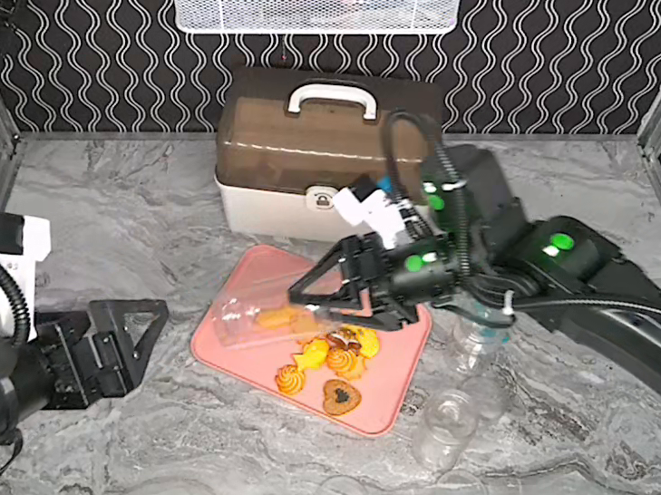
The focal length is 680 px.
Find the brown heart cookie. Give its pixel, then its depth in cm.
(337, 396), 90.9 cm
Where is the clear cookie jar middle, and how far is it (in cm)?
(449, 421), 89.8 cm
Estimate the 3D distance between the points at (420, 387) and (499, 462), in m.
0.136
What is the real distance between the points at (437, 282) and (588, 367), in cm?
48.1
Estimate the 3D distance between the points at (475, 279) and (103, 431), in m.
0.575
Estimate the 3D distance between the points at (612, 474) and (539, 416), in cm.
10.6
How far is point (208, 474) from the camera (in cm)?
85.7
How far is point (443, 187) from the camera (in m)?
0.548
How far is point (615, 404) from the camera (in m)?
0.911
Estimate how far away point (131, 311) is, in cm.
49.3
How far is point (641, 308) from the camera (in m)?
0.479
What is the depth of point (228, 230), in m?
1.090
